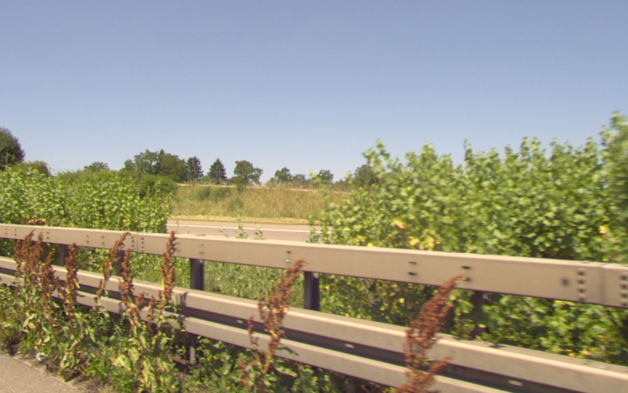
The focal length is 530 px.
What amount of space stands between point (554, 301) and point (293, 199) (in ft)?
115

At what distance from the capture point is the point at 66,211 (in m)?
7.52

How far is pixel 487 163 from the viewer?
14.1 ft

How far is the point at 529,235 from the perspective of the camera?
21.1 metres

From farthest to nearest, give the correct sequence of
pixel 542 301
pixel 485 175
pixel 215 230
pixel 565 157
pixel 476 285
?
pixel 215 230
pixel 485 175
pixel 565 157
pixel 476 285
pixel 542 301

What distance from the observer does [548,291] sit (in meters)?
2.53

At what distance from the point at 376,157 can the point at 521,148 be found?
177cm

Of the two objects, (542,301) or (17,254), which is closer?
(542,301)

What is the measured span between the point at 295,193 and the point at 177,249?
30457 mm

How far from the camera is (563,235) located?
799 inches

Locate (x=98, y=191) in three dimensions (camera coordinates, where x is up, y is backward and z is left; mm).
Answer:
(87, -8917, 3602)

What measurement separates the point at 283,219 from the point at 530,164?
3031 cm

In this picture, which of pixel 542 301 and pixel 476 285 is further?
pixel 476 285

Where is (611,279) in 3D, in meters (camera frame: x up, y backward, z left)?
(-0.36, -2.38, -1.33)

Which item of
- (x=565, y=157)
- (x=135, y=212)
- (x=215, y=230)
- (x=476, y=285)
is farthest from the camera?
(x=135, y=212)

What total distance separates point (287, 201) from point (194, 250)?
2994cm

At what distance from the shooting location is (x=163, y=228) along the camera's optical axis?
8.09m

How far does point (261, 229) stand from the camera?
6.52m

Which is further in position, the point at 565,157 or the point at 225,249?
the point at 225,249

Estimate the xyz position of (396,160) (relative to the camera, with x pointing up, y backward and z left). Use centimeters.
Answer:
(22, -327, -51)

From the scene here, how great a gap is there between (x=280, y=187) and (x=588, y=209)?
21224 mm

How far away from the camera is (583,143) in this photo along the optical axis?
156 inches

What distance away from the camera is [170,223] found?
826cm
